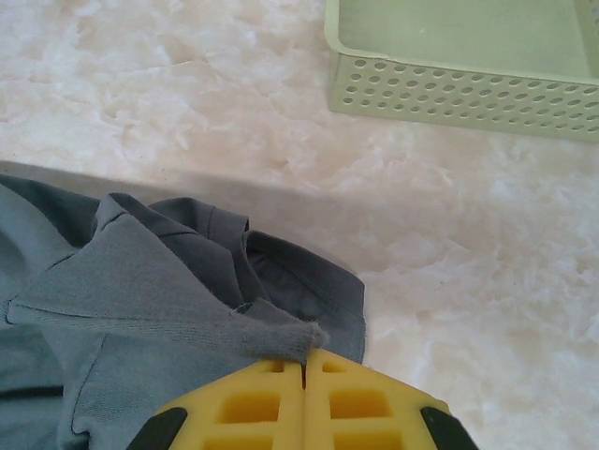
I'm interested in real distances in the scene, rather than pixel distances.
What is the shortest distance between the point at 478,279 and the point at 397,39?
24.6cm

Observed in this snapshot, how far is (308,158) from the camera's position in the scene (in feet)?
1.04

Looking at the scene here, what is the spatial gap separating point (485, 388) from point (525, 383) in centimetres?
3.2

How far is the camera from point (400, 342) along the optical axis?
27.5cm

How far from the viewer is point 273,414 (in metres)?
0.07

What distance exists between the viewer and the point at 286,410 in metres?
0.06

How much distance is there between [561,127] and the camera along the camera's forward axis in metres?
0.33

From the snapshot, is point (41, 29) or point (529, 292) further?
point (41, 29)

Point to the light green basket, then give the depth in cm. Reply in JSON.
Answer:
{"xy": [449, 98], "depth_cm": 30.0}

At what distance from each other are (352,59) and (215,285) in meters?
0.18

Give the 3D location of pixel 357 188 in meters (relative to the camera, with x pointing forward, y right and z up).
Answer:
(0.313, 0.049, 0.034)

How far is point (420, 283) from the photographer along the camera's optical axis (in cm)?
29.1

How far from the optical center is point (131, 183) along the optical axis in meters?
0.30

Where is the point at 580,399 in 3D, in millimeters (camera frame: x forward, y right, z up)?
(272, 210, -127)

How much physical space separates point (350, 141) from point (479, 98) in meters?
0.11

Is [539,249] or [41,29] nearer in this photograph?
[539,249]

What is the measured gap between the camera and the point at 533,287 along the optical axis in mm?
297
